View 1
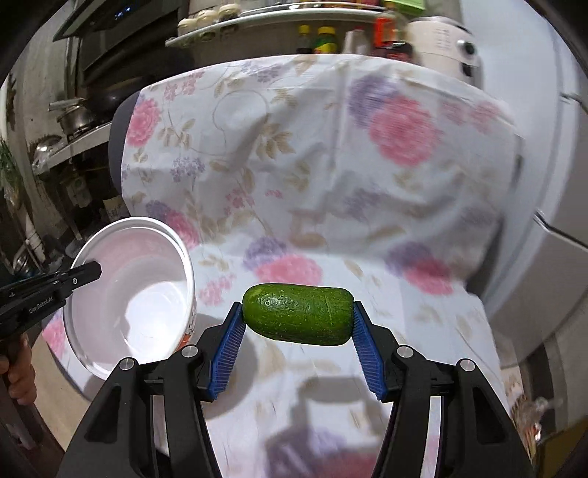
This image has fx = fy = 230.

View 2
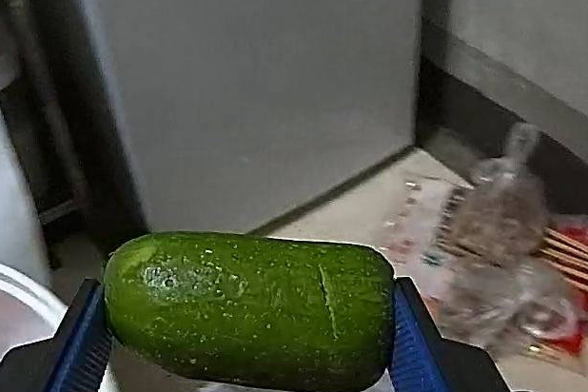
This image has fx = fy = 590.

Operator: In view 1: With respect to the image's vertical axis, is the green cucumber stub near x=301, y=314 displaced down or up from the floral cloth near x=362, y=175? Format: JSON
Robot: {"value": "down"}
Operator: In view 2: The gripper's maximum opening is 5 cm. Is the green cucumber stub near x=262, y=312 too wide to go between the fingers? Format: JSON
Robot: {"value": false}
